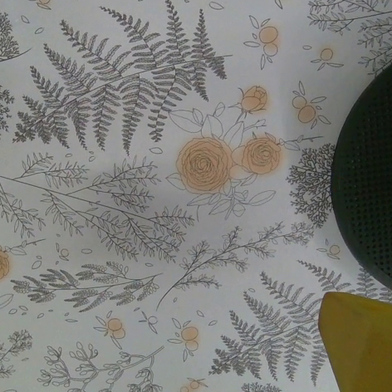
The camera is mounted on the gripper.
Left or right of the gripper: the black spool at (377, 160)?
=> Compared with the jaws, the black spool at (377, 160) is off to the right.
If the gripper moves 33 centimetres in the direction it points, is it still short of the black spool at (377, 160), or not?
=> No.
